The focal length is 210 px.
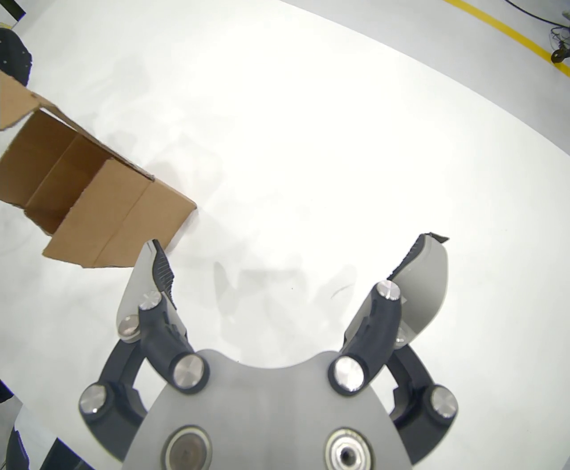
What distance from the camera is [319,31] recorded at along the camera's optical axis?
0.256 metres

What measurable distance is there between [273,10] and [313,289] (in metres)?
0.358

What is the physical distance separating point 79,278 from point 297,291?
0.777ft

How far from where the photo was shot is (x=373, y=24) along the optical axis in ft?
3.279

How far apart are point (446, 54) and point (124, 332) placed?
1560mm

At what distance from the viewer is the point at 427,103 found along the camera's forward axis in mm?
236

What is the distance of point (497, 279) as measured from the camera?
0.671ft

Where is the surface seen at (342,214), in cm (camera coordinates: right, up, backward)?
(7.2, 1.3, -22.3)

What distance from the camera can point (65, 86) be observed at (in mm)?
265

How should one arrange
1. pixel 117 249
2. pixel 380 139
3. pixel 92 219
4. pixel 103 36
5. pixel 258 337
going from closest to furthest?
pixel 92 219, pixel 117 249, pixel 258 337, pixel 380 139, pixel 103 36

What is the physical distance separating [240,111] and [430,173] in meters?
0.227

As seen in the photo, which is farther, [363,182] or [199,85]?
[199,85]

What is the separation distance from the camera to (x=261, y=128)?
0.241 meters

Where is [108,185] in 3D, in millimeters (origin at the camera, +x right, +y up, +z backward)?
(-102, 26, -130)

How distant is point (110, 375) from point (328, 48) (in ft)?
1.157

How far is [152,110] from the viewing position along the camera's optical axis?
0.825ft

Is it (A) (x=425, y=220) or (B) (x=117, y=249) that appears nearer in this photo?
(B) (x=117, y=249)

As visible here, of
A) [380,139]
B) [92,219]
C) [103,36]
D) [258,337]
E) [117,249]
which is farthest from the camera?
[103,36]

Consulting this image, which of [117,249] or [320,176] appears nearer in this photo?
[117,249]

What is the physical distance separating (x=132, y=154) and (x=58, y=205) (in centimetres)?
9.6

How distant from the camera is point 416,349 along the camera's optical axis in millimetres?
200

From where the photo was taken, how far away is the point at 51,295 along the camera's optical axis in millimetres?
225

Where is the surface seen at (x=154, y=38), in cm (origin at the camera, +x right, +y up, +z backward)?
(-15.7, 25.2, -26.8)
